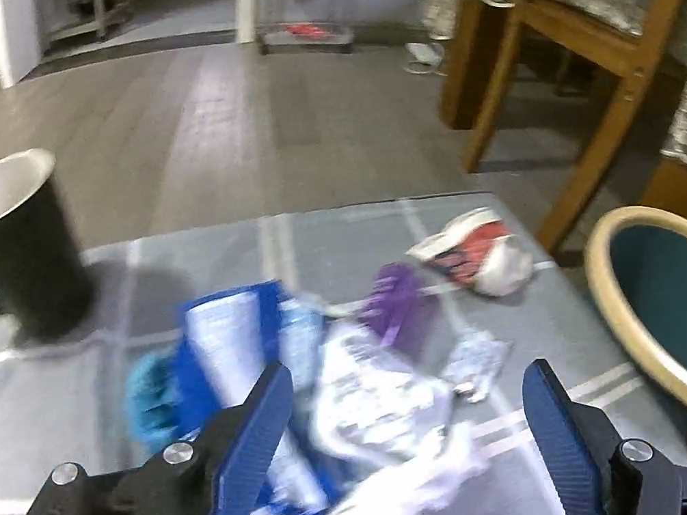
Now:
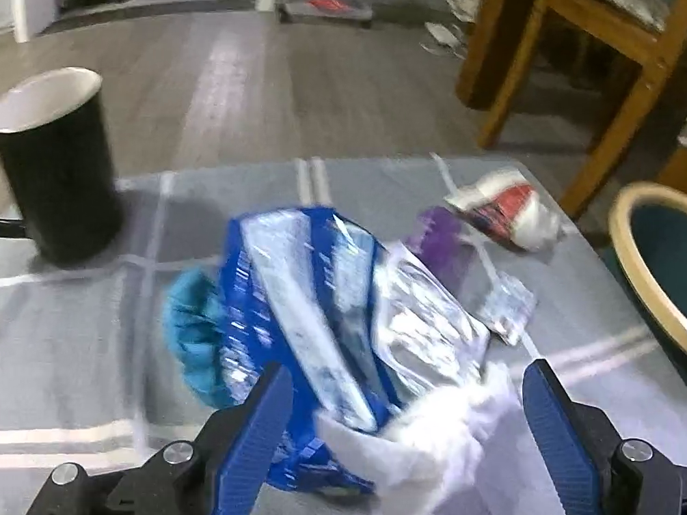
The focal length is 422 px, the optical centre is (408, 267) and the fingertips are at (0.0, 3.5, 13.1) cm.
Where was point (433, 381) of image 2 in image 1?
[385, 458]
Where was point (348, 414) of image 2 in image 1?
[299, 495]
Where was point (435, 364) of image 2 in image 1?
[387, 442]
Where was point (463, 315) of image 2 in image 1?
[423, 381]
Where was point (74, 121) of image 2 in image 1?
[32, 206]
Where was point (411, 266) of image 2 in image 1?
[360, 342]
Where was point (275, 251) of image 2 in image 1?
[222, 337]
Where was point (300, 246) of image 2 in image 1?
[247, 330]
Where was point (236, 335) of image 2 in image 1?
[191, 421]
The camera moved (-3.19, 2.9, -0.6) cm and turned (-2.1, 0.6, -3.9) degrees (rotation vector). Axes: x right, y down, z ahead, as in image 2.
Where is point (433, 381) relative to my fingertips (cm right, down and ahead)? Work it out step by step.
Same point in image 1: (385, 458)
Lens distortion: too large to triangulate
Estimated depth ≈ 18.5 cm
Right of the camera ≈ 1.1 cm
Down from the camera ≈ 5.2 cm
From the fingertips = (right, down, depth) - fingertips = (1.1, 5.2, 18.5) - (0.0, 3.5, 13.1) = (1.1, 1.7, 5.4) cm
Between the fingers? no
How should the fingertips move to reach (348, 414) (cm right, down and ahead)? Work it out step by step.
Same point in image 1: (299, 495)
Lens distortion: too large to triangulate
Estimated depth ≈ 16.7 cm
Right of the camera ≈ -2.5 cm
Down from the camera ≈ 6.1 cm
From the fingertips = (right, down, depth) - fingertips = (-2.5, 6.1, 16.7) - (0.0, 3.5, 13.1) = (-2.5, 2.6, 3.6) cm
Between the fingers? no
